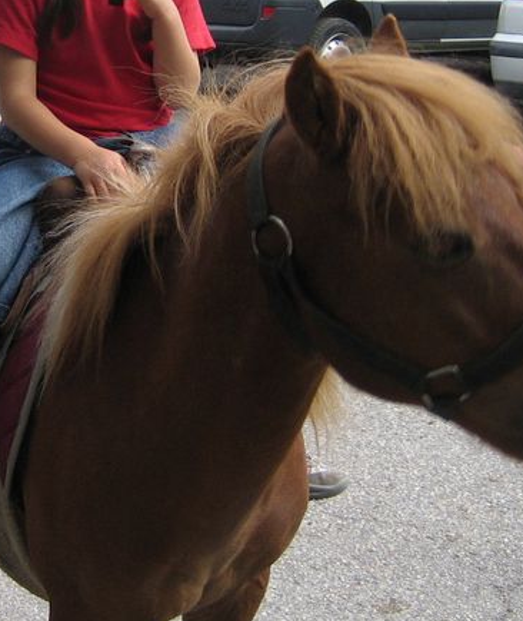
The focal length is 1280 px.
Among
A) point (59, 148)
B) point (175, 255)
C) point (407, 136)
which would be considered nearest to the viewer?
point (407, 136)

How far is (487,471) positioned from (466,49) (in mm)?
8277

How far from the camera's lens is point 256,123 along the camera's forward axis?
75.5 inches

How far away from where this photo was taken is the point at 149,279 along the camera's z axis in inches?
82.2

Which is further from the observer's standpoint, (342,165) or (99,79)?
(99,79)

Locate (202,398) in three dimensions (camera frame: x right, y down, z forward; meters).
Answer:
(-0.09, 0.13, 1.98)

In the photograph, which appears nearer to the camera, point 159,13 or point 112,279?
point 112,279

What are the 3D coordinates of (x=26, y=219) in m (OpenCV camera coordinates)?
(-0.45, -0.17, 2.46)

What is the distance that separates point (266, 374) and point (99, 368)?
35 centimetres

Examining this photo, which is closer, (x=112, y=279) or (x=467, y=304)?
(x=467, y=304)

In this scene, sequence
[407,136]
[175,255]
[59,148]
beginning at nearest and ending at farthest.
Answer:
1. [407,136]
2. [175,255]
3. [59,148]

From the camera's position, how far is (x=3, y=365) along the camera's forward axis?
2.40 meters

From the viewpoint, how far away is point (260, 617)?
3.48 metres

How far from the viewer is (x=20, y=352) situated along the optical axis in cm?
235

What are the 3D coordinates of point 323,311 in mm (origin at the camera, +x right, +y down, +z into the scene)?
(83, 1, 1711)

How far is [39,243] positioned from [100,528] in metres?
0.63

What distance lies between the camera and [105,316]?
2.08 m

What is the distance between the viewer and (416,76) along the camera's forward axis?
5.59 feet

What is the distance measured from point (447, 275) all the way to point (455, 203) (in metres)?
0.09

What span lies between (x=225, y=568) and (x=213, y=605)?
251 millimetres

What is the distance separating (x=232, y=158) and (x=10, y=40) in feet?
2.46

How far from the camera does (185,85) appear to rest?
8.28ft

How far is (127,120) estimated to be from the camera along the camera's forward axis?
2.61m
